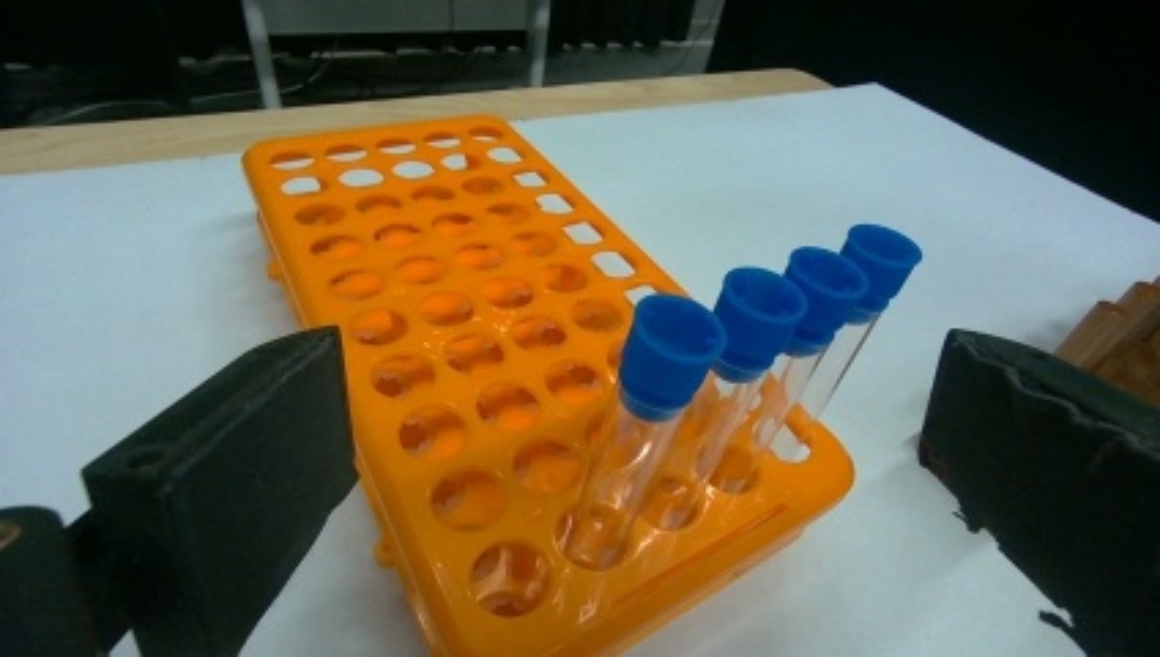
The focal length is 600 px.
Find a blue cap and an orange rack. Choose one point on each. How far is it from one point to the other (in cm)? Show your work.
Blue cap: pixel (759, 307), depth ≈ 11.5 cm
Orange rack: pixel (444, 250), depth ≈ 21.8 cm
Offset in the image plane ≈ 8.8 cm
Depth offset = 21.8 - 11.5 = 10.3 cm
Distance = sqrt(offset in the image plane^2 + depth offset^2) = sqrt(8.8^2 + 10.3^2) = 13.5 cm
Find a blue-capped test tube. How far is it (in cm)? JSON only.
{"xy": [674, 343], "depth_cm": 10.3}
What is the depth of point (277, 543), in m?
0.07
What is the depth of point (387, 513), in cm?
14.6
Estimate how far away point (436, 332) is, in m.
0.19
